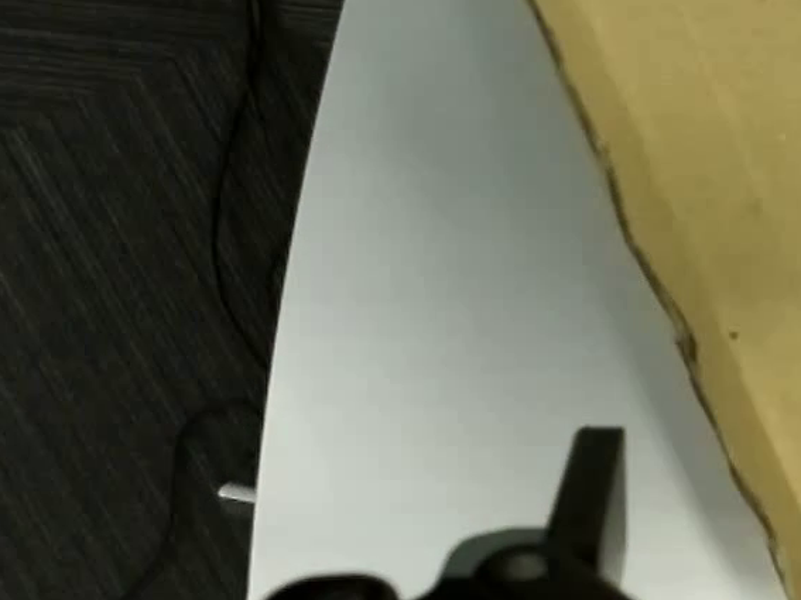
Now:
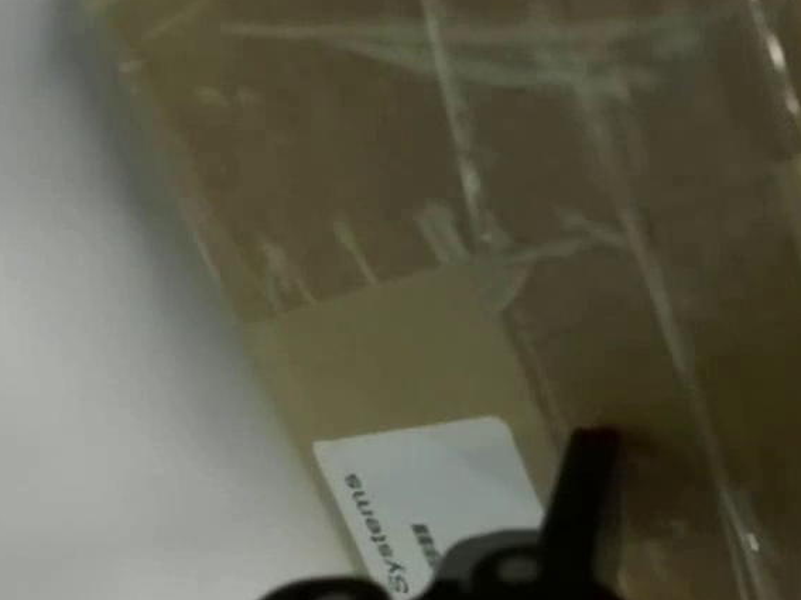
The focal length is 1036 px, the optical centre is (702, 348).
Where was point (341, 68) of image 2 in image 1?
out of view
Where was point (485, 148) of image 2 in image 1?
out of view
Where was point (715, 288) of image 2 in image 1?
out of view
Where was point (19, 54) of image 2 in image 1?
out of view
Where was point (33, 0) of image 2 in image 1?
out of view
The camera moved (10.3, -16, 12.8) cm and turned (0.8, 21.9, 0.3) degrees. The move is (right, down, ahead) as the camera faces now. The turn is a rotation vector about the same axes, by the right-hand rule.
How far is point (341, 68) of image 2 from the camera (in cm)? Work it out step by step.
Match in image 1: out of view, so can't triangulate
Estimated depth ~ 15.1 cm
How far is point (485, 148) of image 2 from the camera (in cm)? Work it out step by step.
Match in image 1: out of view, so can't triangulate
Estimated depth ~ 14.1 cm
